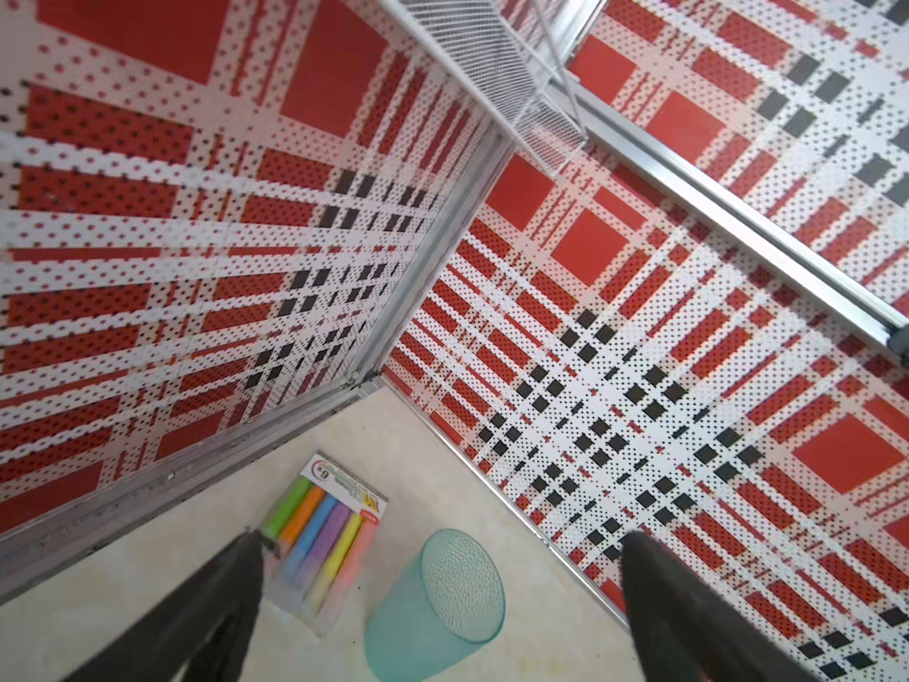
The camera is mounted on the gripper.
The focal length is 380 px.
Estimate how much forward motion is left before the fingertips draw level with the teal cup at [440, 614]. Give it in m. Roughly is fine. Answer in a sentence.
Measured along the approach axis, the fingertips are short of the teal cup at [440, 614] by 0.09 m.
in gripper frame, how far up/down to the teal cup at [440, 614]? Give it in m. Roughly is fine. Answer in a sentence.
The up/down offset of the teal cup at [440, 614] from the tool axis, in the tool frame, is 0.20 m down.
